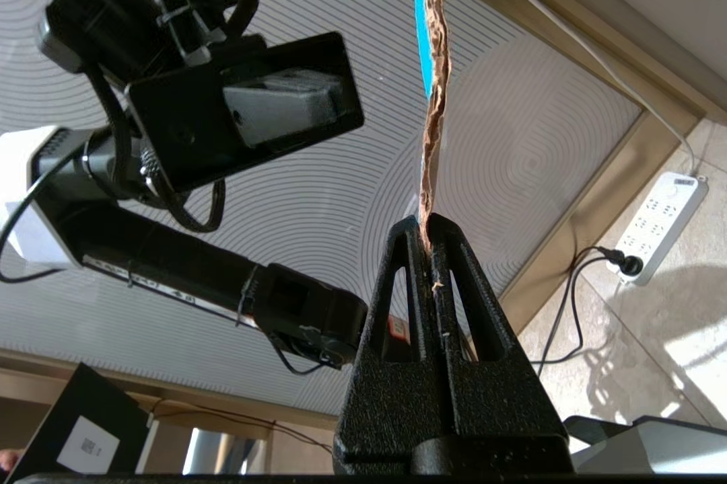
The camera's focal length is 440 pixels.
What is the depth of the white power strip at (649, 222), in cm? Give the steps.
Actual size ≈ 9.4 cm
Edge pixels: (636, 213), (675, 239)
Apparent size = √((675 − 636)² + (239 − 213)²) = 47 px
Depth = focal length × actual size ÷ apparent size = 440 × 9.4 ÷ 47 = 88.0 cm
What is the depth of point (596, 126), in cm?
89.8
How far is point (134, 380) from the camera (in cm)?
104.5
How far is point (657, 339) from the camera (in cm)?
82.2
